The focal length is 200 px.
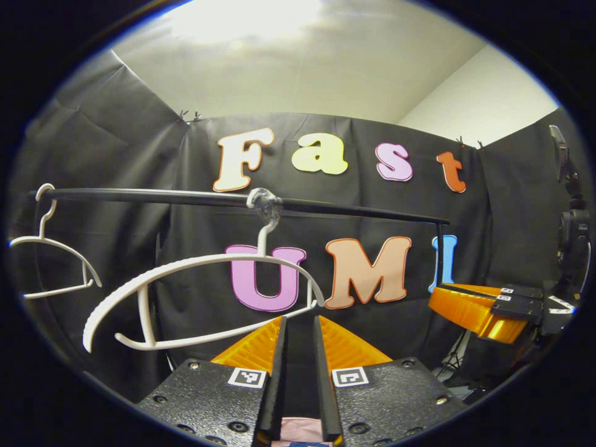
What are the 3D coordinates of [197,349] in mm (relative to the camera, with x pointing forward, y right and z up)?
(552, -397, -557)

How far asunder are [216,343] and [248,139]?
938mm

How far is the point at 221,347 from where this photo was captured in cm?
56.7

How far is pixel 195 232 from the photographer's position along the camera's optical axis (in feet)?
2.205

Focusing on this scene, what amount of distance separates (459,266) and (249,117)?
1223 millimetres

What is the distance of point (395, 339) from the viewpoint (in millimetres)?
620

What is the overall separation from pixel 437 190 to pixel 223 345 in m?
1.198

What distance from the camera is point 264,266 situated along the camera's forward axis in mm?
683

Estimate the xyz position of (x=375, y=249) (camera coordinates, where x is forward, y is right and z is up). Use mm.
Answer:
(690, 286, -110)

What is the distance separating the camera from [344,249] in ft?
2.239

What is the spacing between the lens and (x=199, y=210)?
693 millimetres

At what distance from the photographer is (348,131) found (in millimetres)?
786

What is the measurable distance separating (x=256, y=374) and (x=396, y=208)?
2.597ft

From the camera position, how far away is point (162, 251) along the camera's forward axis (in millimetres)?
615

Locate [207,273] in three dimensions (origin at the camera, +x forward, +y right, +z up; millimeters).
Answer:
(650, -330, -205)

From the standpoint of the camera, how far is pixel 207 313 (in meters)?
0.612

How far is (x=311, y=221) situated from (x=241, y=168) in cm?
36.3

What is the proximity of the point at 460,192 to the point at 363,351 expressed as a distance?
3.447 ft
